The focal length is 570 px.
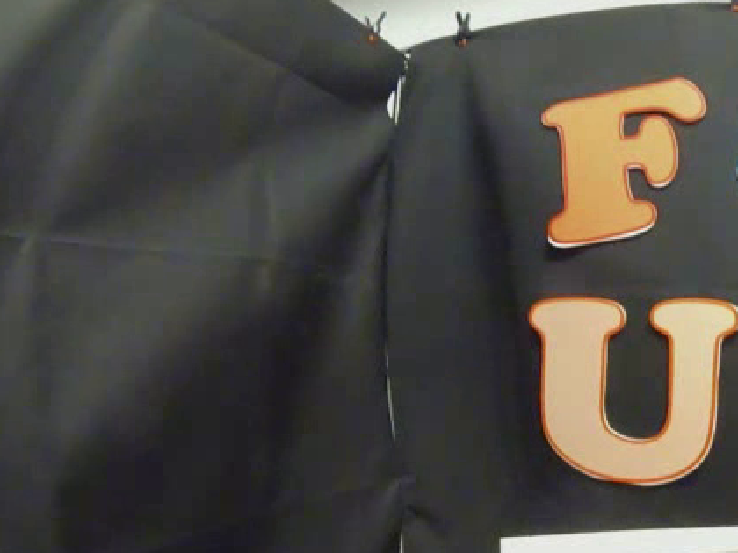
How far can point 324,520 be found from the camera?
31.64 inches

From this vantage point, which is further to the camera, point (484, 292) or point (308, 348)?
point (484, 292)

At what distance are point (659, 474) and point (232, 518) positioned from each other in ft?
2.00

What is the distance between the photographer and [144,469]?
0.60 m

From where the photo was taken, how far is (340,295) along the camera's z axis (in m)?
0.94

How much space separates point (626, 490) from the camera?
27.20 inches

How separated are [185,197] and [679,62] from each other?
79.6 cm

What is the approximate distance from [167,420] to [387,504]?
46.8 cm

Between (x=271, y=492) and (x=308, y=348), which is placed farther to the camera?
(x=308, y=348)

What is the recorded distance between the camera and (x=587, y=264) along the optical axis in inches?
32.04

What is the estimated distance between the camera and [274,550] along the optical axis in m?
0.71

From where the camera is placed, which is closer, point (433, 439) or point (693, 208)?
point (693, 208)

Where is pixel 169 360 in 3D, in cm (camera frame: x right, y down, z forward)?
(-25.8, 9.9, 67.3)

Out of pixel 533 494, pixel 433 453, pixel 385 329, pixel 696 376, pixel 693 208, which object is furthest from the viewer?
pixel 385 329

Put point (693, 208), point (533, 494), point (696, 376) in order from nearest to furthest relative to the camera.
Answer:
point (696, 376) < point (693, 208) < point (533, 494)

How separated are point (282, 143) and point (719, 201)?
2.231 feet

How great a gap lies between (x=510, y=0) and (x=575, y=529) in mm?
1197

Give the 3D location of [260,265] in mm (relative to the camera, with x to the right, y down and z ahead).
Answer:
(-161, -23, 822)

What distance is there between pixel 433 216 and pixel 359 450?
18.89 inches

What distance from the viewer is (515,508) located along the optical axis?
82.6 centimetres

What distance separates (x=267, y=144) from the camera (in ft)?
2.85

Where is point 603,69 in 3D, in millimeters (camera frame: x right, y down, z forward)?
(366, -440, 892)

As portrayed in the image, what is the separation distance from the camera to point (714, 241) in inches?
27.02
